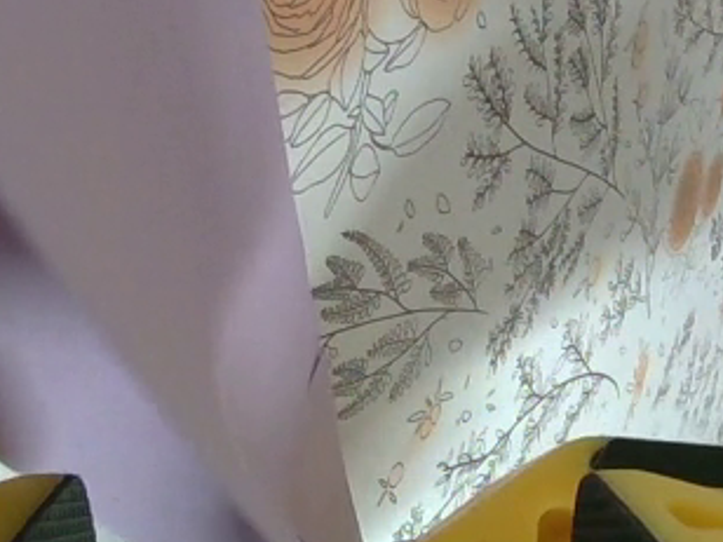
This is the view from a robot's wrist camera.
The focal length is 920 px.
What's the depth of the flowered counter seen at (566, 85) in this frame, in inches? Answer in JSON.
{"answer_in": 8.8}
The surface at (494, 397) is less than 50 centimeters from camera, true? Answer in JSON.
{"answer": true}
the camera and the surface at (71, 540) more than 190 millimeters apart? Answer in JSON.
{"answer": false}
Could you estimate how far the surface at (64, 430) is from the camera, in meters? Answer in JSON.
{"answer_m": 0.113}
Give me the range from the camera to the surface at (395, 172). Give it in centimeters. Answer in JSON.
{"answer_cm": 16.5}
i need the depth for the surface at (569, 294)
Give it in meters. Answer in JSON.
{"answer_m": 0.261}
